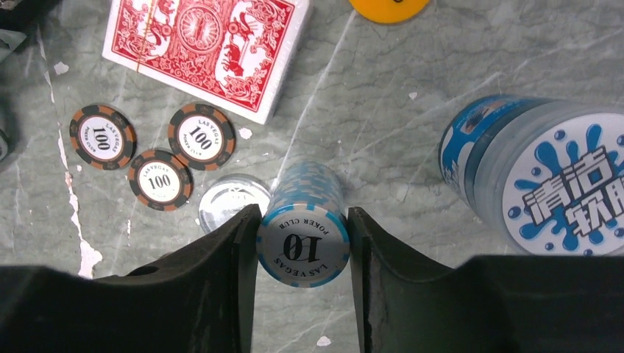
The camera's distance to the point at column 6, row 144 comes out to 19.3 cm.
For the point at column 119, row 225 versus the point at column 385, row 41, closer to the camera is the point at column 385, row 41.
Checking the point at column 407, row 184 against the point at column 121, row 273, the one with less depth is the point at column 407, row 184.
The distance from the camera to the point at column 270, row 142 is 18.9 cm.
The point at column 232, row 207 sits 20.2 cm from the camera.
